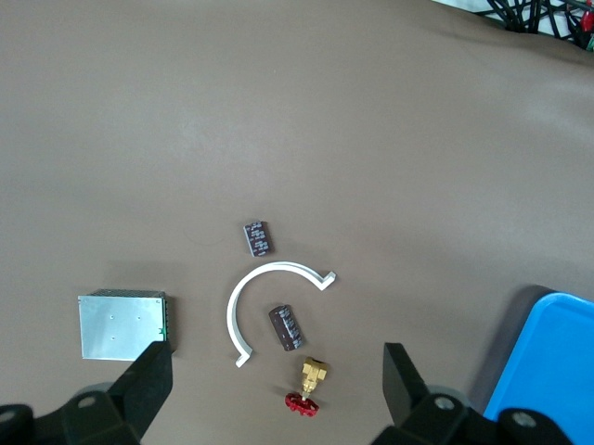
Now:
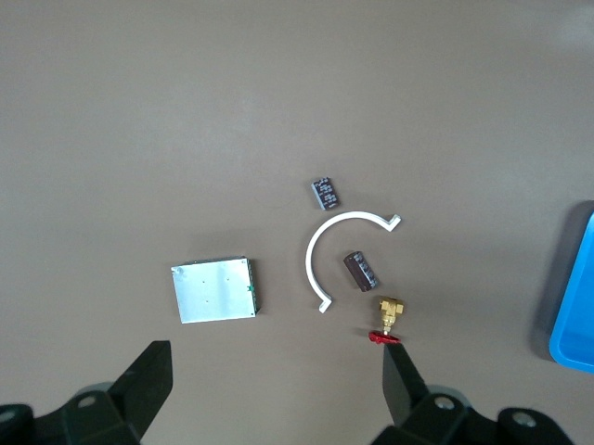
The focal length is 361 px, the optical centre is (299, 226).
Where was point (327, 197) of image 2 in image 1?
[257, 244]
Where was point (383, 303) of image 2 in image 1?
[305, 366]
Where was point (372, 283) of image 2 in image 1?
[296, 343]
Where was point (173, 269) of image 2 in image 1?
[79, 298]
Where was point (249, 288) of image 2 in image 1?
[161, 331]
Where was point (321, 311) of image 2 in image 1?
[238, 365]
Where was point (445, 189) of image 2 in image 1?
[387, 252]
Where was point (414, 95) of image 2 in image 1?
[367, 147]
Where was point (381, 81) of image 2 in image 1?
[335, 125]
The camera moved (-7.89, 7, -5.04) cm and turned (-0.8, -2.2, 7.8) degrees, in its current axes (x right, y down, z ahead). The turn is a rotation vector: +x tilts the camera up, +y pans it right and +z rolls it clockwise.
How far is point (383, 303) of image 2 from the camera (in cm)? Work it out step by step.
In image 1: (305, 366)
Lens distortion: small
With the camera's turn undone = (305, 366) rotated by (0.8, 2.2, -7.8) degrees = (337, 358)
Disparity in y = 358 − 303 = 55 px
Pixels from centre = 358 − 226 = 132 px
Depth = (focal length × move down − pixels from centre × move ahead) / disparity = (361 × 7 − 132 × (-5.04)) / 55 = (2527 − (-665.28)) / 55 = 3192.28 / 55 = 58.0 cm
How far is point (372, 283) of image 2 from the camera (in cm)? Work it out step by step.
In image 1: (296, 343)
Lens distortion: small
With the camera's turn undone = (296, 343) rotated by (0.8, 2.2, -7.8) degrees = (325, 336)
Disparity in y = 336 − 283 = 53 px
Pixels from centre = 336 − 226 = 110 px
Depth = (focal length × move down − pixels from centre × move ahead) / disparity = (361 × 7 − 110 × (-5.04)) / 53 = (2527 − (-554.4)) / 53 = 3081.4 / 53 = 58.1 cm
